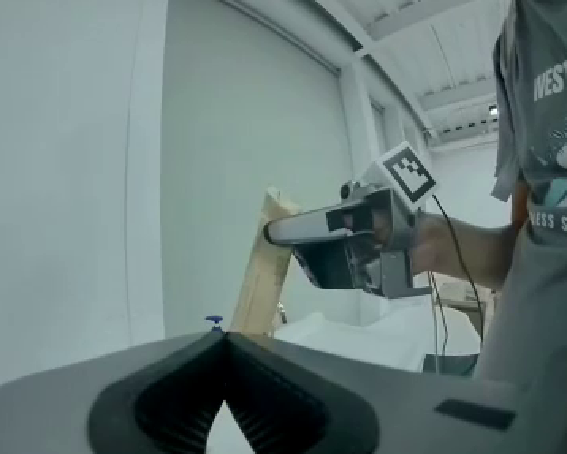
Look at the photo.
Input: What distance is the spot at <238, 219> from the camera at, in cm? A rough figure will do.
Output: It's 97 centimetres away.
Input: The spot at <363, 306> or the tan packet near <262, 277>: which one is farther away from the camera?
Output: Looks like the spot at <363, 306>.
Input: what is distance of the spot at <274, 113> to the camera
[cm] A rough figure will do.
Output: Estimated at 120 centimetres.
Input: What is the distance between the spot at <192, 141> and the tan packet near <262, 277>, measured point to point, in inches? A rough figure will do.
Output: They're about 30 inches apart.
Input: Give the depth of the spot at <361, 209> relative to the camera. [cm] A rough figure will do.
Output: It's 23 centimetres away.
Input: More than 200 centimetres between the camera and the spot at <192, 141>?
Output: no
